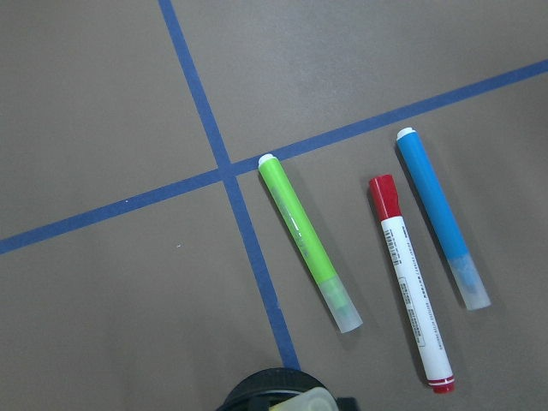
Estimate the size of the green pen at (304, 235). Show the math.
Real span ≈ 13.2 cm
Edges: (263, 156), (352, 328)
Apparent span = sqrt((352 - 263)^2 + (328 - 156)^2) = 194 px
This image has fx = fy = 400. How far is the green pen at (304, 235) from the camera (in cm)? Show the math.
Depth = focal length * real span / apparent span = 400 * 13.2 / 194 = 27.2 cm
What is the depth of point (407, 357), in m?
0.260
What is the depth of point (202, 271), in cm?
27.5
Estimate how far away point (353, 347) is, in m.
0.262
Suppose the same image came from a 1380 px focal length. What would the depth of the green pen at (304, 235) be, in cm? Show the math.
Depth = focal length * real span / apparent span = 1380 * 13.2 / 194 = 93.9 cm
